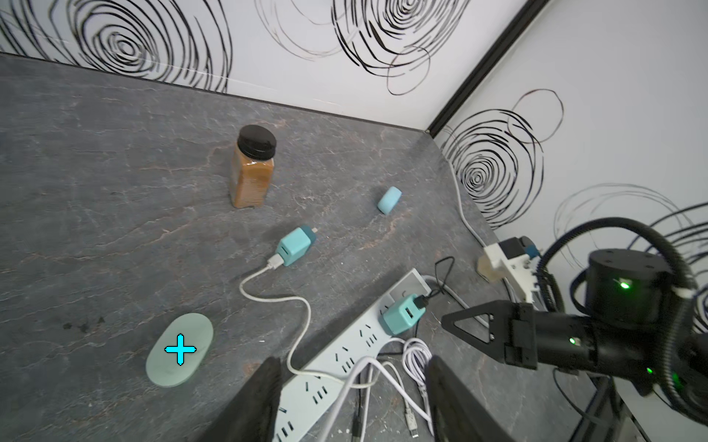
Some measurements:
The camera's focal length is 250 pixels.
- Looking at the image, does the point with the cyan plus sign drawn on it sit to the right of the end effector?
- Nope.
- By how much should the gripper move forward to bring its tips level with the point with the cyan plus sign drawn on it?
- Approx. 3.5 in.
